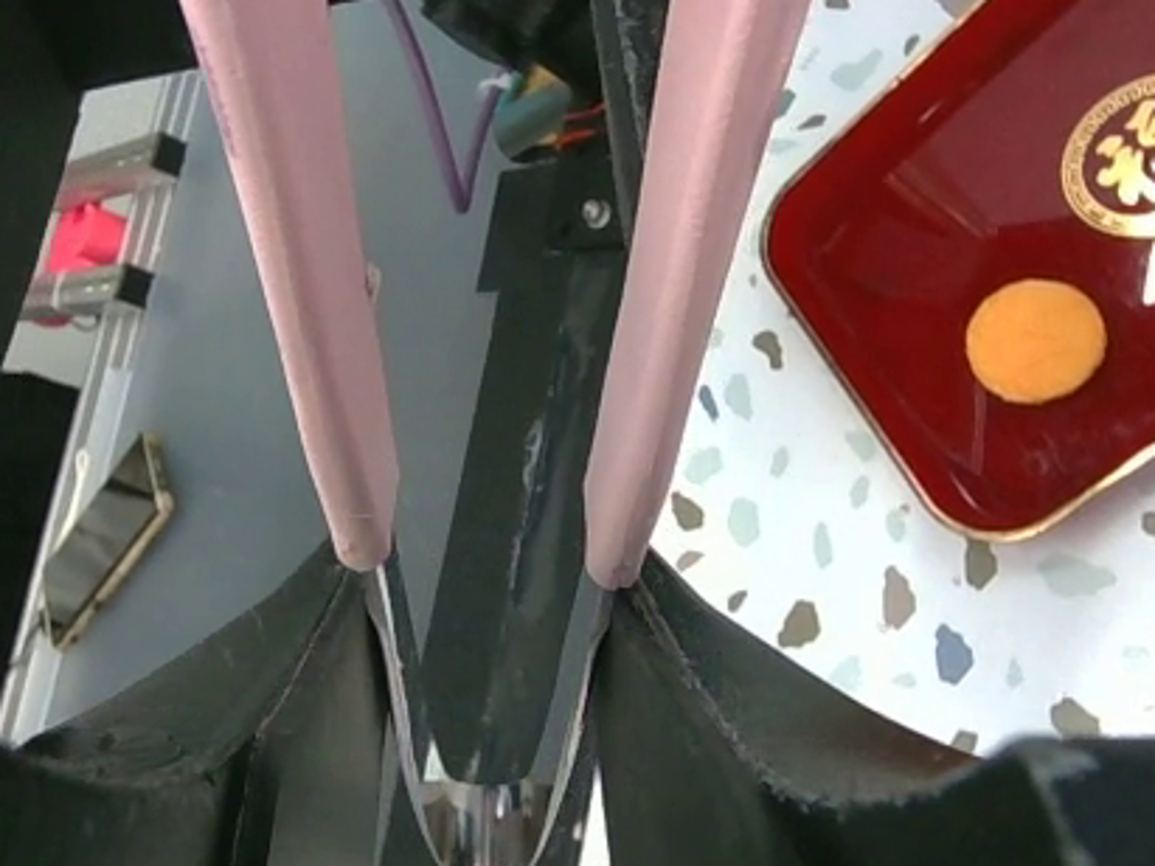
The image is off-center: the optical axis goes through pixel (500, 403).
> Estimate the camera-relative 3D coordinates of the orange cookie. Units: centimeters. Axes: x right, y down, z forward.
(17.3, -2.0, 35.6)
